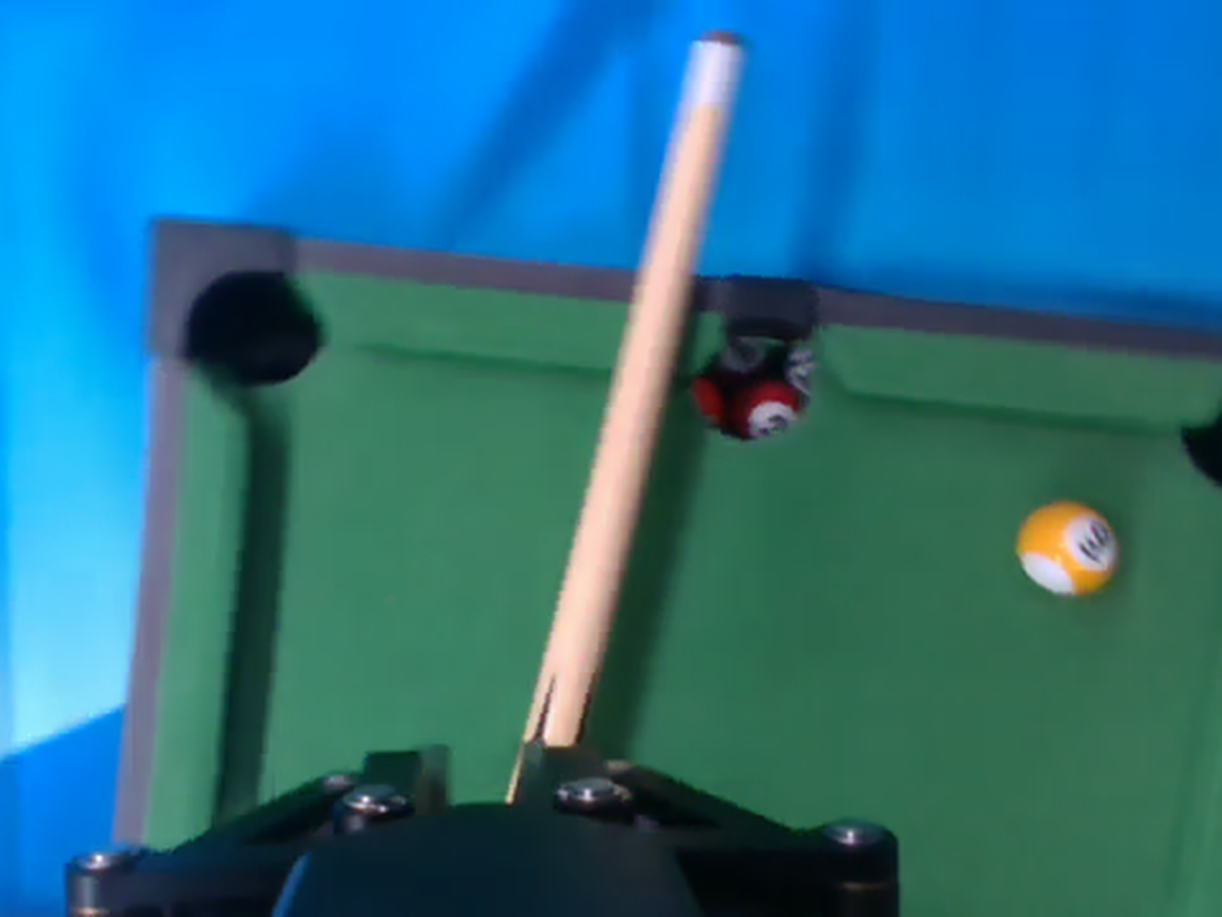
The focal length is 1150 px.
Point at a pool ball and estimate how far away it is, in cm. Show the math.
Position in the image: (1065, 538)
Edge pixels: (1066, 503), (1066, 594)
Size in pixels = 594 - 503 = 91 px
Actual size: about 2.7 cm
Distance = focal length * actual size / size in pixels = 1150 * 2.7 / 91 = 34.1 cm
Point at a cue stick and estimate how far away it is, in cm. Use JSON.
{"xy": [653, 340], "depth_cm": 30.9}
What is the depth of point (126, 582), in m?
0.410
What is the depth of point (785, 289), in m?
0.329
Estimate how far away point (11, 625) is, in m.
0.412
